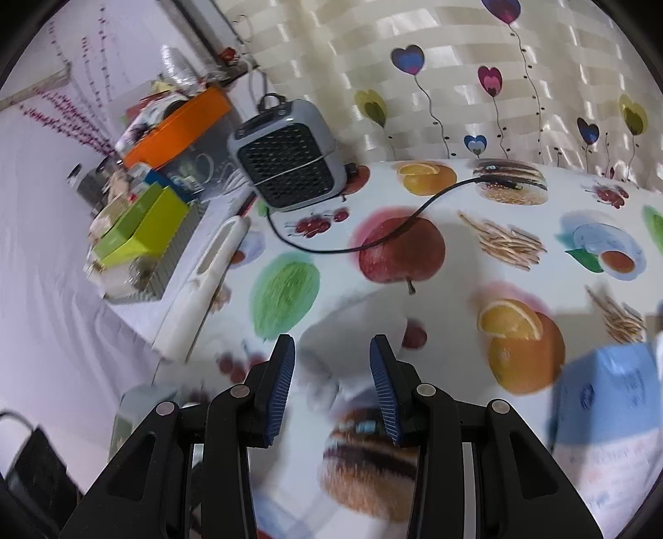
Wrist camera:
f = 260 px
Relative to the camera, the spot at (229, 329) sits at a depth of 25.7 centimeters.
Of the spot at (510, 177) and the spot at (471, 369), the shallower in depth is the spot at (471, 369).
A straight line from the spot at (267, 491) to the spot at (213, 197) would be 54.1 centimeters long.
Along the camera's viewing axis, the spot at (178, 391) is 21.9 centimeters out.
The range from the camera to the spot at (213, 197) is 50.3 centimeters.
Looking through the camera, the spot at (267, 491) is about 14.5 centimeters away.
